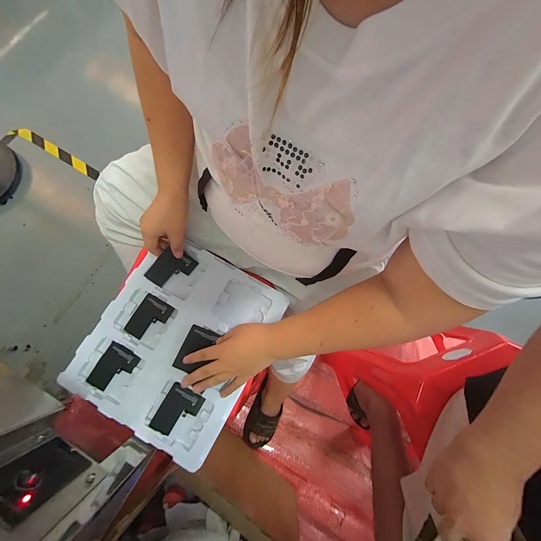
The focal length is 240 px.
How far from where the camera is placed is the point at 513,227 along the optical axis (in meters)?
0.110

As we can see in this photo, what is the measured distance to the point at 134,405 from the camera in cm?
39.2

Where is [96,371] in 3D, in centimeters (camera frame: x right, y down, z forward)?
(-30.1, 17.5, 40.9)

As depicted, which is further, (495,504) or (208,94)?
(495,504)

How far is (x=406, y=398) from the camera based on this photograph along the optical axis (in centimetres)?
47.3

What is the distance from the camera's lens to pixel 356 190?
158 millimetres

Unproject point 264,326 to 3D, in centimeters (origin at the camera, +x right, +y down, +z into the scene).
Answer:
(-0.9, 8.2, 34.2)

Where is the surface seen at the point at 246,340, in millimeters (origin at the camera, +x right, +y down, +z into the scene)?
(-35, 103, 346)

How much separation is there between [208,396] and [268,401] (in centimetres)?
42.1

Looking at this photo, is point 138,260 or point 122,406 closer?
point 122,406

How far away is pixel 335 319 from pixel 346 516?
0.852 metres

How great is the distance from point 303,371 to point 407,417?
25.6cm

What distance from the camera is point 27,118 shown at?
74.51 inches

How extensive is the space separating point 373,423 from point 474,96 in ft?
2.129

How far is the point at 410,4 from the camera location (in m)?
0.103

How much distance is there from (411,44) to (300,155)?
3.26 inches

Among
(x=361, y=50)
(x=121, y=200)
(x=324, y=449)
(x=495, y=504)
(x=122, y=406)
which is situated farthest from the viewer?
(x=324, y=449)

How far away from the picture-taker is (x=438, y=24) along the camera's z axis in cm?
10.1

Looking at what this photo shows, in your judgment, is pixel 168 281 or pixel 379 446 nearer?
pixel 168 281

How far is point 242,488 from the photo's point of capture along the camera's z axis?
0.661m

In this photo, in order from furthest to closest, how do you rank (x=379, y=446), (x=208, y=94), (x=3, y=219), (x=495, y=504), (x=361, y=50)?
(x=3, y=219), (x=379, y=446), (x=495, y=504), (x=208, y=94), (x=361, y=50)

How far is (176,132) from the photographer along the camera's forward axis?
327mm

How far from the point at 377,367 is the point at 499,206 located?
56.5cm
